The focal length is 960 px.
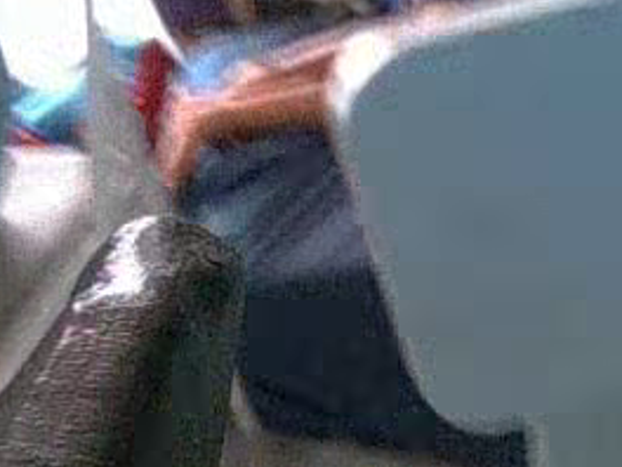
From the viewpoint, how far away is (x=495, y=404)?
422 millimetres

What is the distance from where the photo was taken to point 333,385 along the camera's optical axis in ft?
3.069

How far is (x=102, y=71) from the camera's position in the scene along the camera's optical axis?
665mm

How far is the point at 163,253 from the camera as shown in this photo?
0.300ft

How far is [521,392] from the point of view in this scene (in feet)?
1.384

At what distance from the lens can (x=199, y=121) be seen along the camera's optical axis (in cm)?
108.1

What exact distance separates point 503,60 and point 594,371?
0.151m

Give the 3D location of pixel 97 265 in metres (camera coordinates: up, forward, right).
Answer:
(-0.003, 0.090, -0.019)

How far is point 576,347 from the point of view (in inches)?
16.38

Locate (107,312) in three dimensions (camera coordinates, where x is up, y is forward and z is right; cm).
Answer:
(-0.6, 7.9, -1.6)

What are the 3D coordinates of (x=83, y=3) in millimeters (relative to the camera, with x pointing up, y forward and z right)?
(153, 656, -149)

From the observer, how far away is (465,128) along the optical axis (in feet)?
1.219

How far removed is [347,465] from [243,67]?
20.55 inches

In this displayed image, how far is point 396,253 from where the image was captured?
388 mm

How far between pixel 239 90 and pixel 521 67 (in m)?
0.776

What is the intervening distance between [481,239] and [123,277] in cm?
31.6
